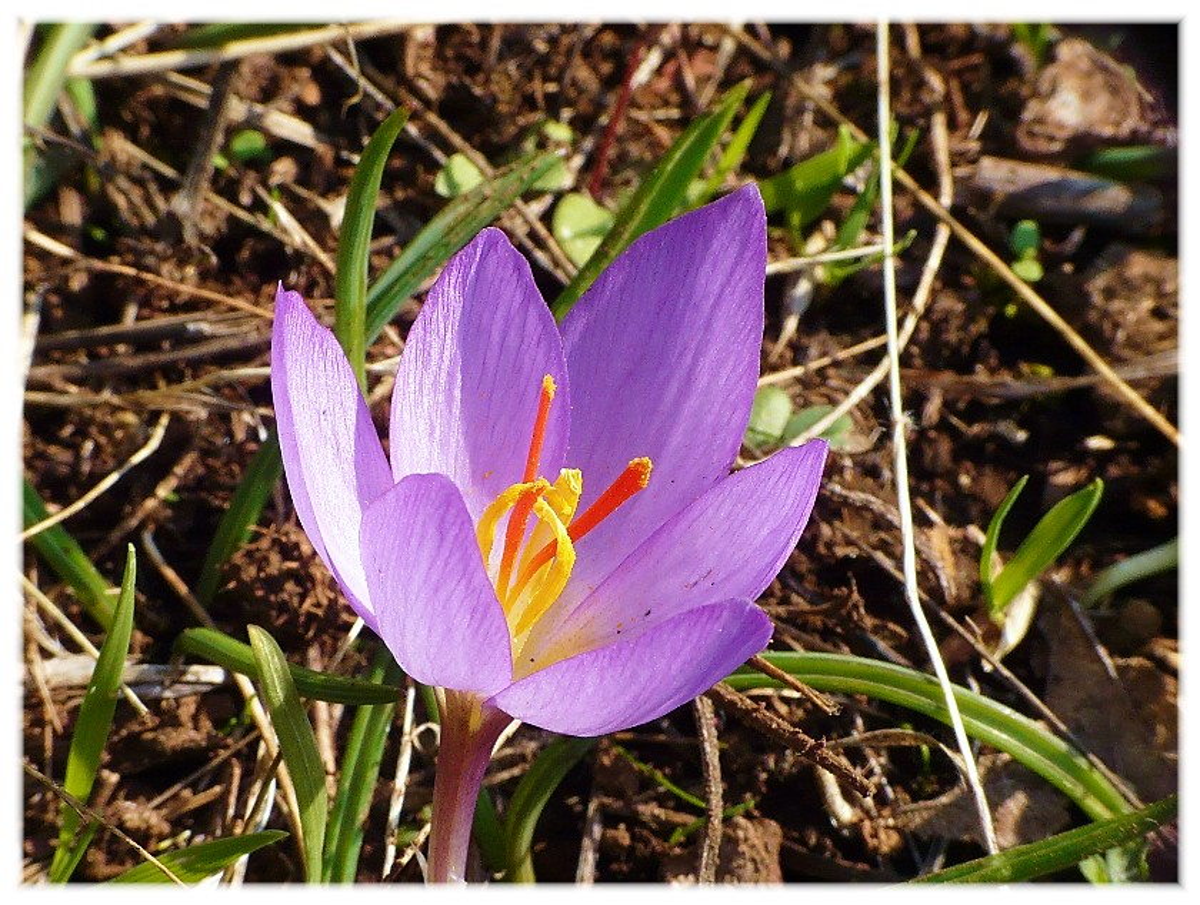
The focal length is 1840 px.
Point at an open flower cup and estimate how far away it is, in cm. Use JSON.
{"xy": [552, 488], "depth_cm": 14.5}
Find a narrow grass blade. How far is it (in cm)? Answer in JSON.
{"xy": [376, 319], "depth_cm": 17.3}
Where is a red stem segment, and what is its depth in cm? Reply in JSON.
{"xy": [459, 780], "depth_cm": 14.4}
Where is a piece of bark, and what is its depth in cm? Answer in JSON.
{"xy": [1062, 196], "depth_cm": 21.6}
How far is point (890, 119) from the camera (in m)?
0.216
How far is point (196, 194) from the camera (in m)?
0.195
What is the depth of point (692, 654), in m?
0.130
